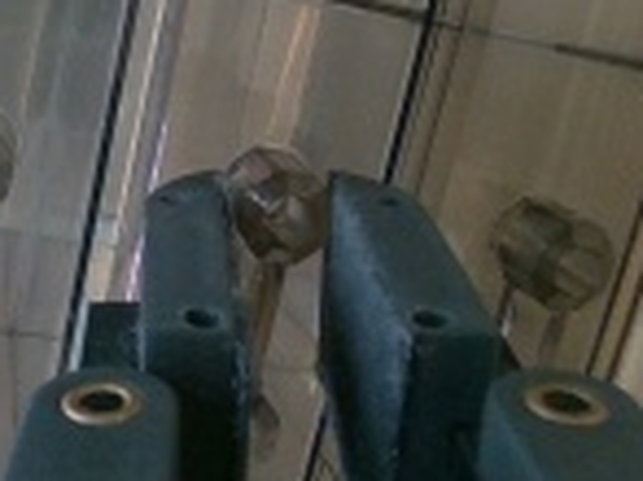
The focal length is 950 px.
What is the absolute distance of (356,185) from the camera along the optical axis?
0.301ft

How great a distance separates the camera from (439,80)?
93 millimetres

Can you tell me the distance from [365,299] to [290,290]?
0.012 m

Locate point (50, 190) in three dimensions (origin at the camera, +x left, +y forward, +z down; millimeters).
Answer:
(27, 90, -5)

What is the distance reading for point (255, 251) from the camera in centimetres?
9.0

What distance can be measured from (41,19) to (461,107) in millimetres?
43

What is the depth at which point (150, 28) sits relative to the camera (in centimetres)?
8.6

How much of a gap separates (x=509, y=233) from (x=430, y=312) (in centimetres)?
2.4

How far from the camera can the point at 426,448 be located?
0.251 ft

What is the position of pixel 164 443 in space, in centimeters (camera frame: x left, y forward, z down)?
(1.1, 6.5, 1.4)

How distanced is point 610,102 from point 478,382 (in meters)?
0.038

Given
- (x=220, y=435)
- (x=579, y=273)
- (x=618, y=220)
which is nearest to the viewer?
(x=220, y=435)

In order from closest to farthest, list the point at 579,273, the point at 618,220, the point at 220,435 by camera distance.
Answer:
the point at 220,435, the point at 579,273, the point at 618,220

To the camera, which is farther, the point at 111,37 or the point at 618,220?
the point at 618,220

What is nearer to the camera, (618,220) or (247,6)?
(247,6)

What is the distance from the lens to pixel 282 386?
0.095 metres

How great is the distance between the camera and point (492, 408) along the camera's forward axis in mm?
73

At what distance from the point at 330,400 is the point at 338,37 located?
34 millimetres

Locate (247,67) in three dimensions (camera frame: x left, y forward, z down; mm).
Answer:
(7, 87, -16)

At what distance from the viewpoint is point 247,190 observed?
3.49 inches

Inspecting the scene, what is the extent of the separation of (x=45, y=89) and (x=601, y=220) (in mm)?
64

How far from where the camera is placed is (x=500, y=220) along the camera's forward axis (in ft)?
0.324

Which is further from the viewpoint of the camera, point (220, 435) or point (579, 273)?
point (579, 273)
